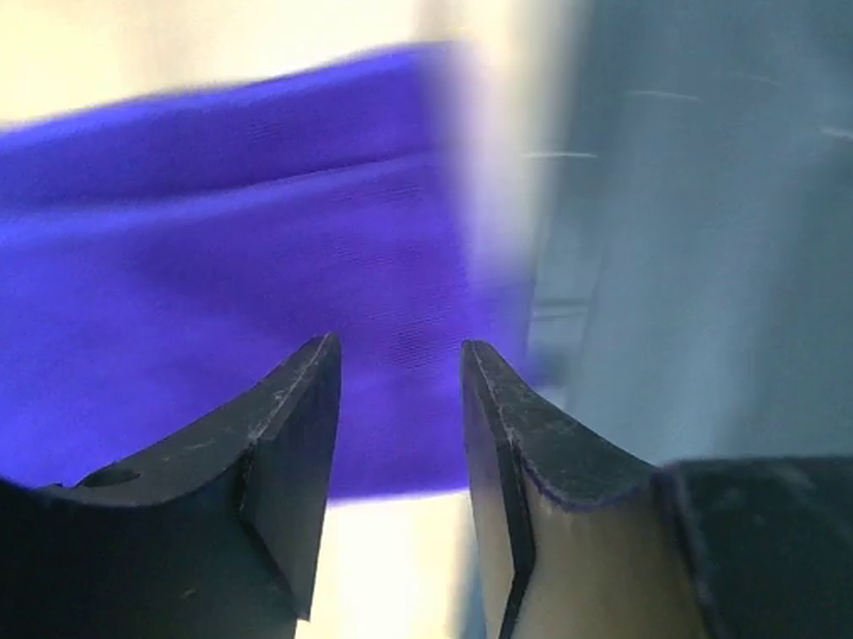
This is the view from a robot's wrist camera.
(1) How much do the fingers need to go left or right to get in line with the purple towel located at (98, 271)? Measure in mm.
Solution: 105 left
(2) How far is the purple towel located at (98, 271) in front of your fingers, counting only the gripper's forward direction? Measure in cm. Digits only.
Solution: 6.3
